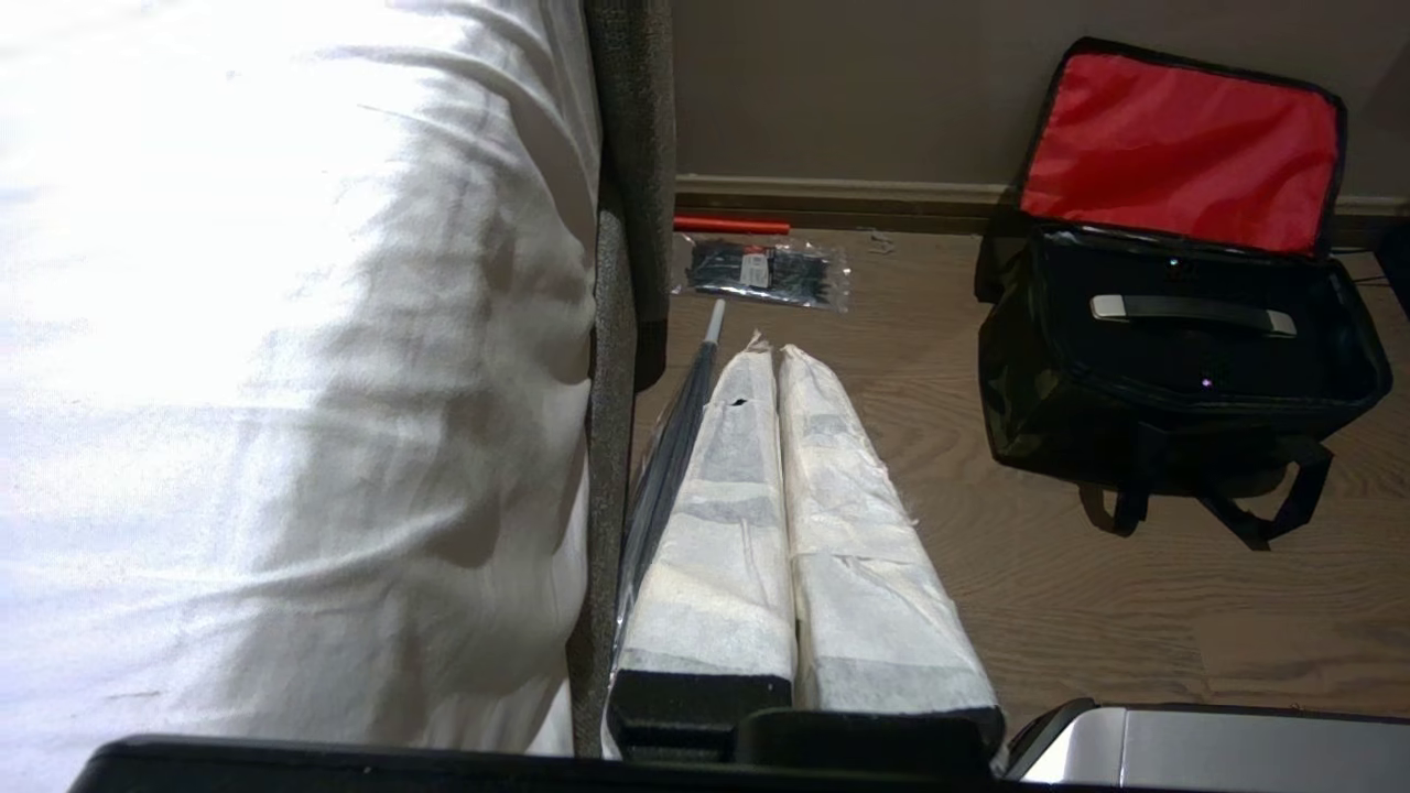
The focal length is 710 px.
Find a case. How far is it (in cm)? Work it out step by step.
Location: (1191, 354)
Edges: (1145, 516), (1237, 69)
Size in the image = √((1237 − 1145)² + (516 − 69)²) = 456 px
Physical size ≈ 47.5 cm
Depth = focal length × physical size / size in the image = 710 × 47.5 / 456 = 74.0 cm
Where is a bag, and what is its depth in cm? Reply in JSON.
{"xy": [1059, 419], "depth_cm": 71.0}
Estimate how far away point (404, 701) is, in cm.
19.8
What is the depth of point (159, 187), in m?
0.199
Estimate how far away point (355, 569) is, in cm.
18.2
